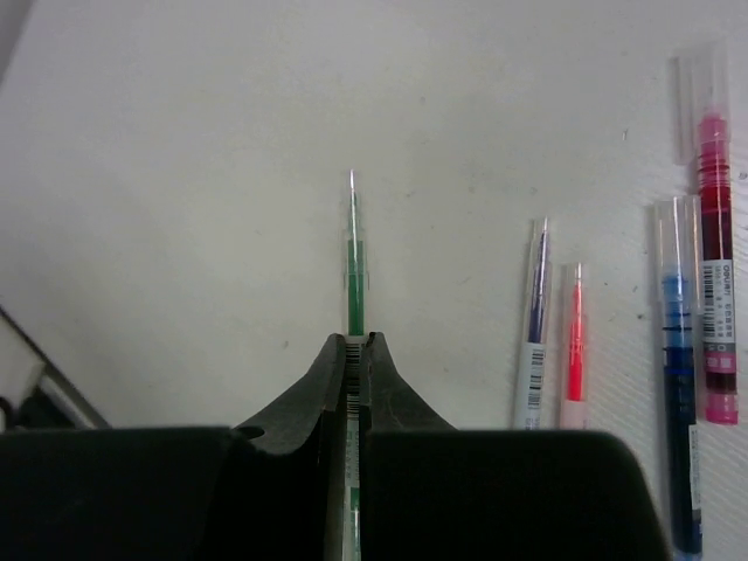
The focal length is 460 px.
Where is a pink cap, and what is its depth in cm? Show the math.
Pixel: (720, 403)
Opposite edges: (722, 394), (722, 423)
Size in the image = 423 - 394 = 29 px
Physical size ≈ 1.0 cm
Depth = focal length × physical size / size in the image = 460 × 1.0 / 29 = 15.9 cm
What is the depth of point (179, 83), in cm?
27.9
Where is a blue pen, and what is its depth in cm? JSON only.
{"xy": [673, 215], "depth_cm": 17.2}
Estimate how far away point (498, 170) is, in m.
0.202
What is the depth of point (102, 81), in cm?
30.7
